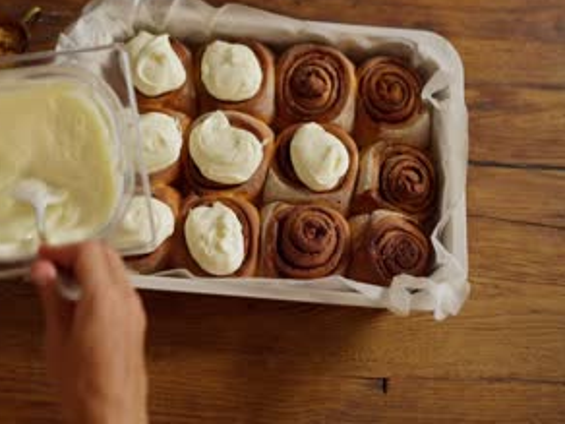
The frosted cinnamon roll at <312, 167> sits 0.916 m from the camera.
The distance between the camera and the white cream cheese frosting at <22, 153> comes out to 0.761 m.
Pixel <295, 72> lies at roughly 0.955 m from the camera.
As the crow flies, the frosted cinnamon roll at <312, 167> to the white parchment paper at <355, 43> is 0.126 m.
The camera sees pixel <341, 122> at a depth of 0.958 m.
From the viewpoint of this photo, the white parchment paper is 0.972 m away.
